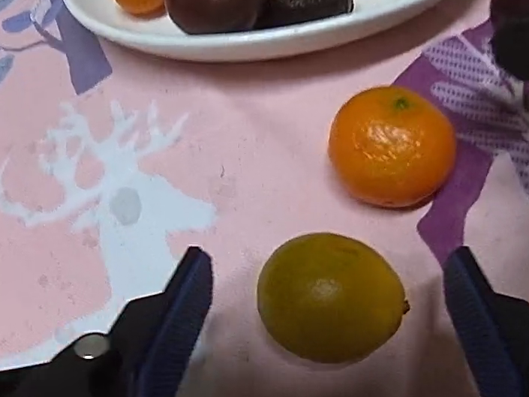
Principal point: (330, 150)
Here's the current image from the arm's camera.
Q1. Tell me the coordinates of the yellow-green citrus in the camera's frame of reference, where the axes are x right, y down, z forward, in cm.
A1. (0.1, 3.9, 11.2)

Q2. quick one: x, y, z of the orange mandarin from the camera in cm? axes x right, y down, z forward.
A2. (2.0, 0.1, 14.3)

